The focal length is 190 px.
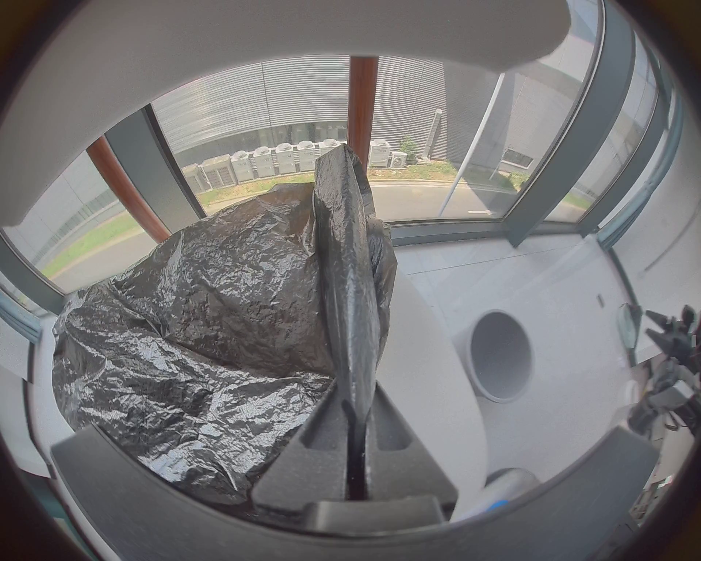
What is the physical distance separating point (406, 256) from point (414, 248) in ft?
0.20

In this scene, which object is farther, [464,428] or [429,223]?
[429,223]

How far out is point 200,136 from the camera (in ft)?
0.99

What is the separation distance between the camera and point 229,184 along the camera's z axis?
0.45m

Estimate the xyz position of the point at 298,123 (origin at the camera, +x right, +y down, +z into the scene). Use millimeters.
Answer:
(-123, -370, 361)

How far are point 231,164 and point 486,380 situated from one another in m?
0.94

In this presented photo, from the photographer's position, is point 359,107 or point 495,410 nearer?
point 359,107

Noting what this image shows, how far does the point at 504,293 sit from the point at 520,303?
0.347ft

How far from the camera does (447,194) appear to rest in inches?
25.93

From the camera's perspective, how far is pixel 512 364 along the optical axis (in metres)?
0.39

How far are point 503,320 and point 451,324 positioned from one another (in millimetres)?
216

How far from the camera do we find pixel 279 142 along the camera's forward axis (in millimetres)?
390

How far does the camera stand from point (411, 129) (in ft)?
1.38

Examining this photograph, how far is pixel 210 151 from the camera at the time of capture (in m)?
0.34

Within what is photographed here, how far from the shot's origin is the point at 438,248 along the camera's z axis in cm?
78.1

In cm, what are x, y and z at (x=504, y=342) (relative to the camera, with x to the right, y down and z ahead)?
(42.8, 17.2, 42.6)

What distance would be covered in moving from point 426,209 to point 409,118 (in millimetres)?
384

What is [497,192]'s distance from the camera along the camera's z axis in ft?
2.20

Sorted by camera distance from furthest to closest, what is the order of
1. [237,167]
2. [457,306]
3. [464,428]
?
1. [457,306]
2. [237,167]
3. [464,428]

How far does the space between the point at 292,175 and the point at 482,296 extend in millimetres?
817

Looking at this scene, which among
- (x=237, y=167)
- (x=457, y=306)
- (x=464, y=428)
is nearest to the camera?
(x=464, y=428)

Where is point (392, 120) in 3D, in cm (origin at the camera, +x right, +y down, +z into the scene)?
(10.8, -41.4, 39.3)
